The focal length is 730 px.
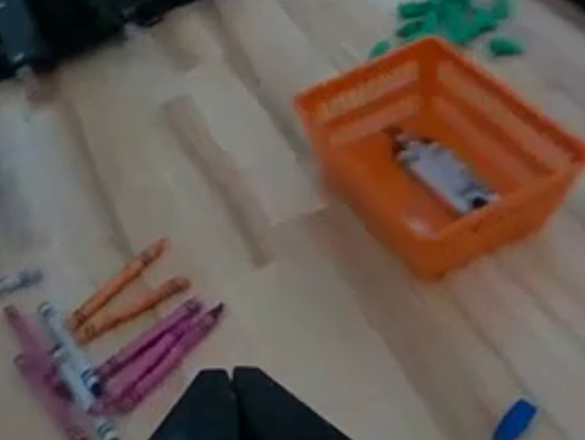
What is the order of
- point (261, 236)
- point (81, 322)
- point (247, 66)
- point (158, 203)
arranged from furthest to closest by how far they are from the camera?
point (247, 66)
point (158, 203)
point (261, 236)
point (81, 322)

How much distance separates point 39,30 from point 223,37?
17.4 cm

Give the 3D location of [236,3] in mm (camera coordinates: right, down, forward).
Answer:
(-54, -200, 694)

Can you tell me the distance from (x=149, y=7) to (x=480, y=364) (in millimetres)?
458

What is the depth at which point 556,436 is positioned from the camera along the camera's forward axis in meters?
0.384

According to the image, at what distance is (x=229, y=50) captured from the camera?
645mm

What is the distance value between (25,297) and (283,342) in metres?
0.184

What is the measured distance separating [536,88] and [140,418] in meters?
0.362

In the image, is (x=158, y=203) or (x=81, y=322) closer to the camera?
(x=81, y=322)

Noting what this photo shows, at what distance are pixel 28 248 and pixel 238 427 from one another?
469 millimetres

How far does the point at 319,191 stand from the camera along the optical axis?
518 mm

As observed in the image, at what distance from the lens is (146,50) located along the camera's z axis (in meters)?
0.664

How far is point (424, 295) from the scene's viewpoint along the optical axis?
1.478 feet

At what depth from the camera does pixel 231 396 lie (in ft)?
0.304

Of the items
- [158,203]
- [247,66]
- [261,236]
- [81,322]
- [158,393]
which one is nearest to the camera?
[158,393]

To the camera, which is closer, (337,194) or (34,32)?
(337,194)

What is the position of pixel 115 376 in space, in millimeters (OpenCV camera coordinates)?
(-107, 94, 427)

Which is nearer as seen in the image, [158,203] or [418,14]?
[158,203]

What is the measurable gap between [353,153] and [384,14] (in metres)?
0.173

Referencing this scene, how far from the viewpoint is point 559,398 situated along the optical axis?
39.8 centimetres

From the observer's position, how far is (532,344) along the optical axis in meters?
0.421

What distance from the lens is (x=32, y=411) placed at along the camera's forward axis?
418 millimetres

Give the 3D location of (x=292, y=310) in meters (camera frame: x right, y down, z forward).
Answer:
(-0.001, 0.056, 0.452)
